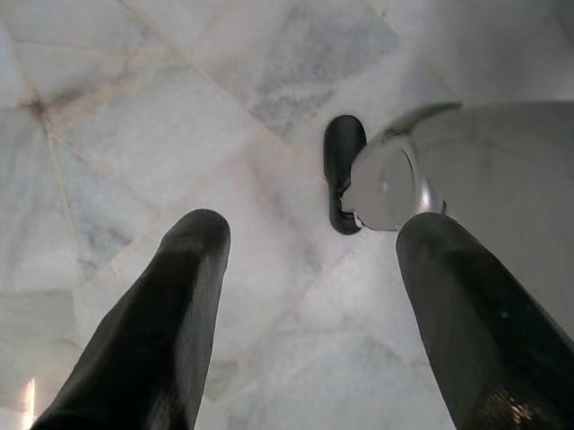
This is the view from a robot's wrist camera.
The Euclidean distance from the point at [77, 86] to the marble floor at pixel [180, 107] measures 165 millimetres.
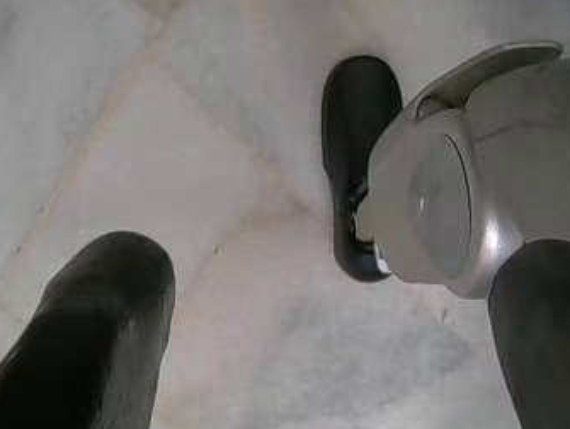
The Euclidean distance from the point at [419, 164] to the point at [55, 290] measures 234 millimetres.
